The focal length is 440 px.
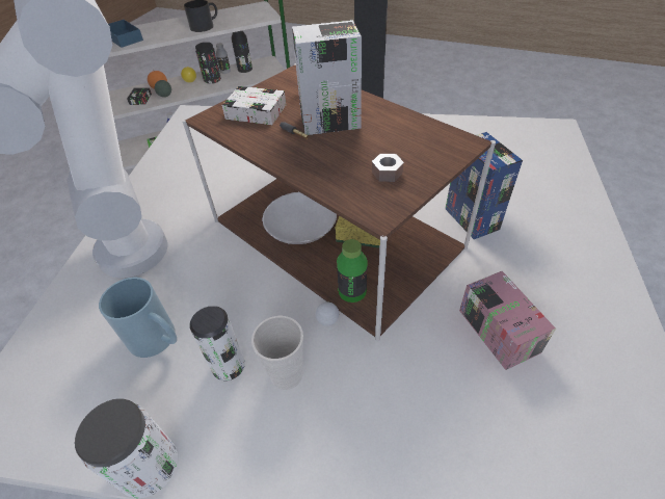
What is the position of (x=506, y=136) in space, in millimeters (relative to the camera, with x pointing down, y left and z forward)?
(-284, -438, 1111)

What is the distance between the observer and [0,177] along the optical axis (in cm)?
231.9

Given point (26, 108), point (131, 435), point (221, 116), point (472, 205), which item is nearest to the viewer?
point (131, 435)

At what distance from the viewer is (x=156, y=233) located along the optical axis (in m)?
0.878

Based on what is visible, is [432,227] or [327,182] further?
[432,227]

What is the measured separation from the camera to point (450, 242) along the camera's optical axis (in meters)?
0.863

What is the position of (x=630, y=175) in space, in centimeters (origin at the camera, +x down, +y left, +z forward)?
(-35.5, -142.1, 210.8)

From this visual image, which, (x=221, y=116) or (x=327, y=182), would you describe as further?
(x=221, y=116)

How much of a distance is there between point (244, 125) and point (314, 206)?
0.802 feet

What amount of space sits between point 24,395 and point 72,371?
2.84 inches

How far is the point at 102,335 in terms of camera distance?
762 mm

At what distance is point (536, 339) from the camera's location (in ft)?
2.119

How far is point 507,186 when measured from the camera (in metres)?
0.800

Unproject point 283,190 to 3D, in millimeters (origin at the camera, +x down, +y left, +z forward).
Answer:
(-132, 111, 992)

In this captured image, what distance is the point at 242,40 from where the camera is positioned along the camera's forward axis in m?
1.858

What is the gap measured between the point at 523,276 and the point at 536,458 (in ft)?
1.065

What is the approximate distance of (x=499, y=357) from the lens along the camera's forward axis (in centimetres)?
69.0

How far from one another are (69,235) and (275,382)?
5.745 ft

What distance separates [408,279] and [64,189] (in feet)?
6.835

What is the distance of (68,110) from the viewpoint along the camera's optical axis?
638 millimetres

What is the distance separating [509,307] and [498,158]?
265 mm

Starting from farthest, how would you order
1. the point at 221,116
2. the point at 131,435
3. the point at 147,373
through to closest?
the point at 221,116, the point at 147,373, the point at 131,435
